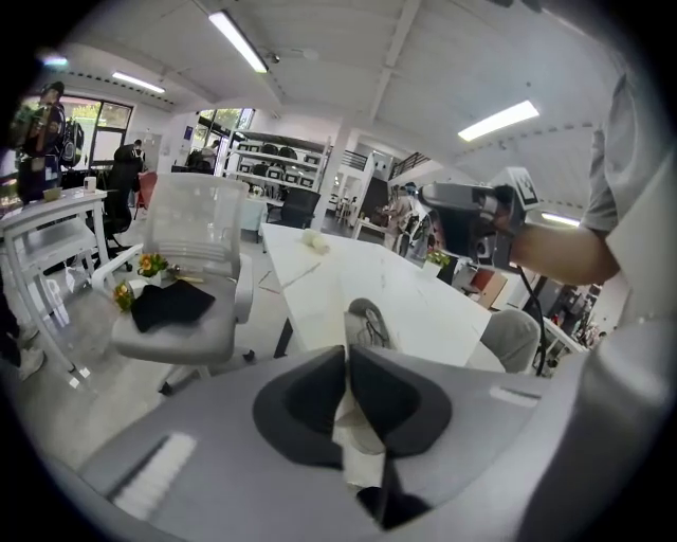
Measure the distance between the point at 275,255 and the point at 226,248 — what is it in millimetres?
440

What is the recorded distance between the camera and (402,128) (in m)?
2.536

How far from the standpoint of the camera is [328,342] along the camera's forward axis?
7.14 inches

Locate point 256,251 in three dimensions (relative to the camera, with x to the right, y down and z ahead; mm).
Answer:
(-1228, -236, 2102)

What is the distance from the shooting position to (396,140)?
104.96 inches

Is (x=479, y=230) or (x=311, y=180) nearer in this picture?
(x=479, y=230)

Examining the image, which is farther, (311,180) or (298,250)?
(311,180)

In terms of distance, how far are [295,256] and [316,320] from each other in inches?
8.65

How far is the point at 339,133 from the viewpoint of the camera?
8.725ft

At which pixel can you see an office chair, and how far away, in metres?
[196,259], 0.561 metres

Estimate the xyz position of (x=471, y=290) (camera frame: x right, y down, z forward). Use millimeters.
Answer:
(1325, 235, 1350)

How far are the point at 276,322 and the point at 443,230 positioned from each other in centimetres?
122.3

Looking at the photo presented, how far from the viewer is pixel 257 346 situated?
87.3cm

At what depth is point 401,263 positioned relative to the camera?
71.7 centimetres

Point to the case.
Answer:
(367,322)

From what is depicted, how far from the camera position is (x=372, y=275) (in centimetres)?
44.4

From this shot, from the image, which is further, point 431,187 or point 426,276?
point 426,276

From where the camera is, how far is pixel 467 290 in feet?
4.320

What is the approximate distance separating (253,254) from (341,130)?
2.950m
